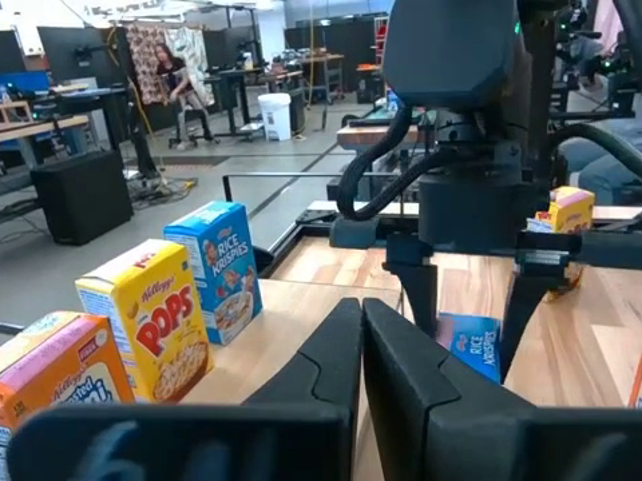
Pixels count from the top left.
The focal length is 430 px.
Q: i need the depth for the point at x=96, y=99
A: 422 cm
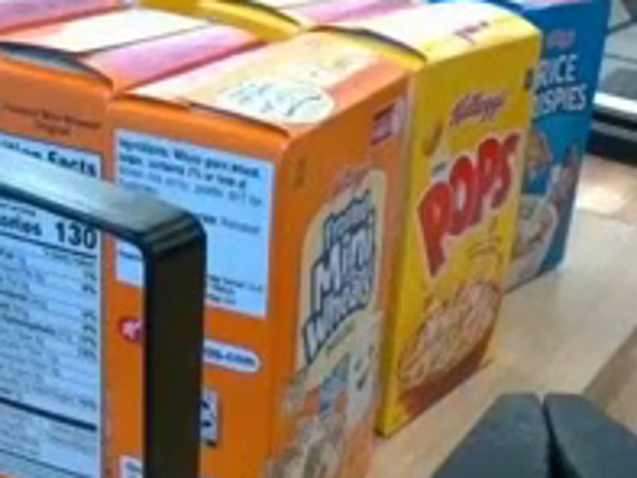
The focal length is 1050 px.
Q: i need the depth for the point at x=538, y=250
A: 44 cm
